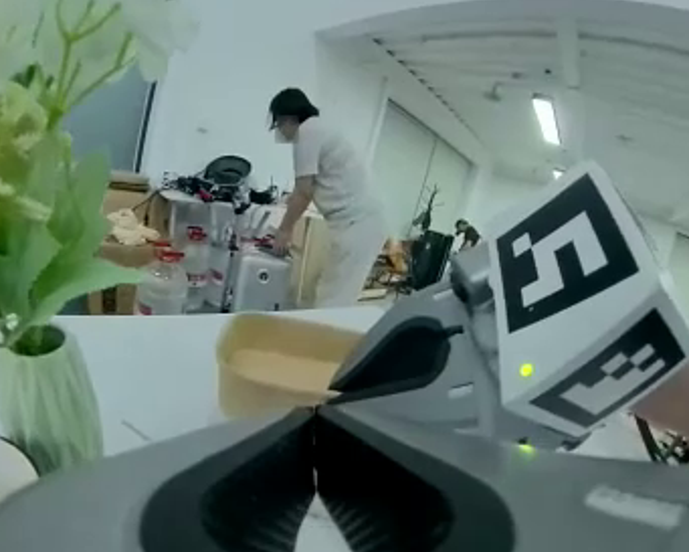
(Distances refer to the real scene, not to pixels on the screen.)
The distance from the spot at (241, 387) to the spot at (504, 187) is 234.7 in.
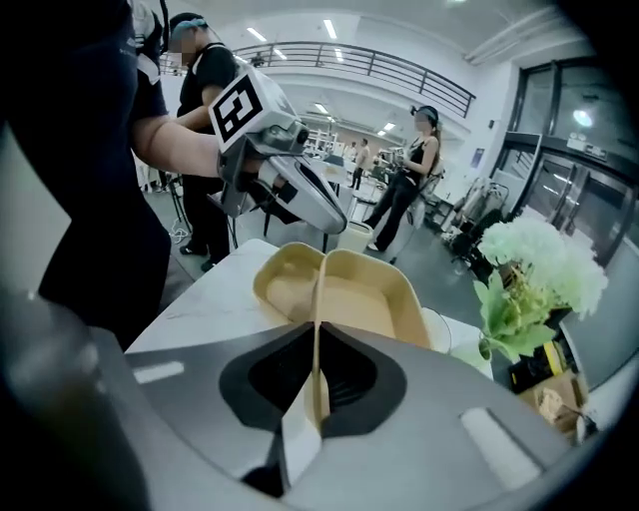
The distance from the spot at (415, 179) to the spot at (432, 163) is 8.9 in.
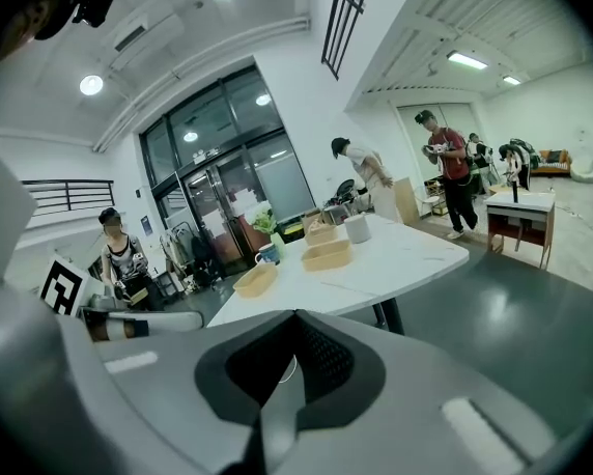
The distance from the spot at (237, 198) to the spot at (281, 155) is 51.3 in.
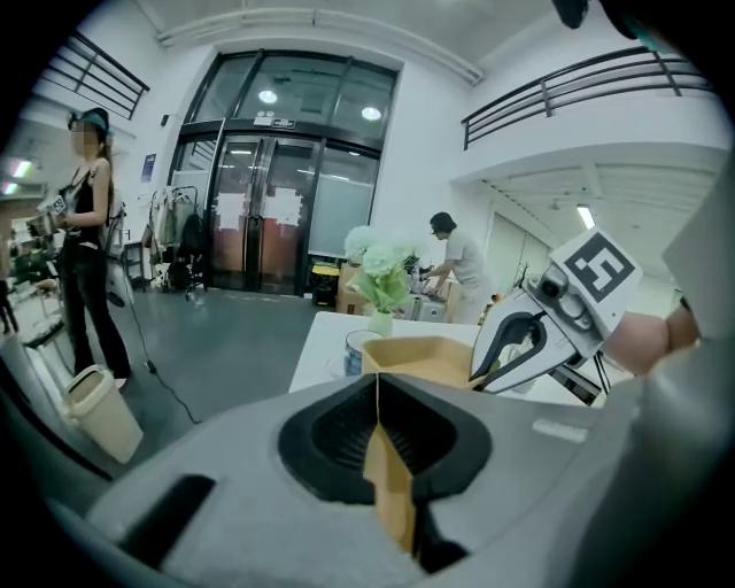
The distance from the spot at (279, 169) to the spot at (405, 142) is 79.3 in.
